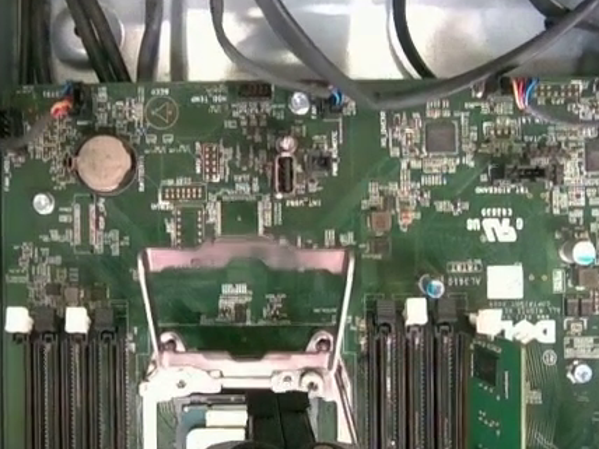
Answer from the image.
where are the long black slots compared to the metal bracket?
the long black slots are on both sides of the metal bracket.
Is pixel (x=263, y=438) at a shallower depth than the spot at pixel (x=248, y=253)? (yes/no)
Yes.
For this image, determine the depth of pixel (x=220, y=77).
0.213 m.
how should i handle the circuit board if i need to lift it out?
by its edges, avoiding static
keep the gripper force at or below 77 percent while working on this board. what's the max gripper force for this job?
77 percent
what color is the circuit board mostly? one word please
green
